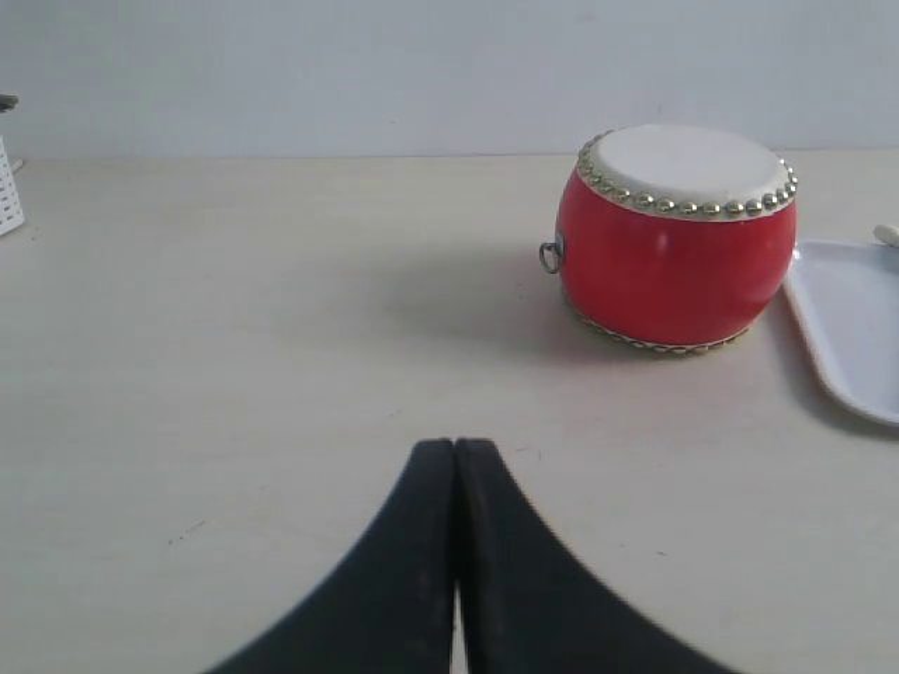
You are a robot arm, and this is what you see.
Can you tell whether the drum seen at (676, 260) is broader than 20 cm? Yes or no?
no
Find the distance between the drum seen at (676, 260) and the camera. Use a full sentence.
The distance between the lens and the drum seen at (676, 260) is 14.7 in.
